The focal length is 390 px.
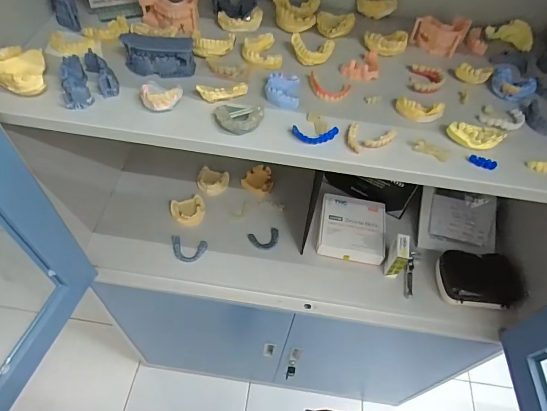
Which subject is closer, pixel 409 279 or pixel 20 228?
pixel 20 228

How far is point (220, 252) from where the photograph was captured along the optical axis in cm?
81.1

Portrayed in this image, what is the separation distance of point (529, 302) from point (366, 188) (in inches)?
15.33

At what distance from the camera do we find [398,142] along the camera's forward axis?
0.476m

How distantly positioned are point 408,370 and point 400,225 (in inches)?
23.24

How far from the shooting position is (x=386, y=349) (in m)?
1.254

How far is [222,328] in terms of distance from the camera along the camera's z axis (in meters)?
1.422

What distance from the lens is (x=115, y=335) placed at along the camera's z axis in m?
1.286

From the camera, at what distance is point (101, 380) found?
1.238 metres

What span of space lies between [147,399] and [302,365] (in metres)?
0.541

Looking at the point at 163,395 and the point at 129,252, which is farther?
the point at 163,395

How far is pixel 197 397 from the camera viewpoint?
52.56 inches

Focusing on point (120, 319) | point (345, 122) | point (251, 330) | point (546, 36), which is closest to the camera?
point (345, 122)

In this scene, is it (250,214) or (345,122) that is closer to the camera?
(345,122)

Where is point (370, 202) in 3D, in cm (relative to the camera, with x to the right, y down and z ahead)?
(21.8, -0.7, 87.5)

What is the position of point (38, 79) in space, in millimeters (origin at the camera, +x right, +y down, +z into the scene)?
(-281, -151, 467)

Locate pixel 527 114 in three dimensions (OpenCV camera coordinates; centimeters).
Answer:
(34.2, -12.2, 52.3)

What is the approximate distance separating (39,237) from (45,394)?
30.09 inches

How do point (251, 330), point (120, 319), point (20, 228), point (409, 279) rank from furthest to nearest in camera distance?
1. point (251, 330)
2. point (120, 319)
3. point (409, 279)
4. point (20, 228)

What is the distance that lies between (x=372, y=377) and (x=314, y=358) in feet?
0.680

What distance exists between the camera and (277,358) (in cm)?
139.1

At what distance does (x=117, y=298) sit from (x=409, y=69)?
1.121 metres

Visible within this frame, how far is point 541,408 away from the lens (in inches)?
25.02
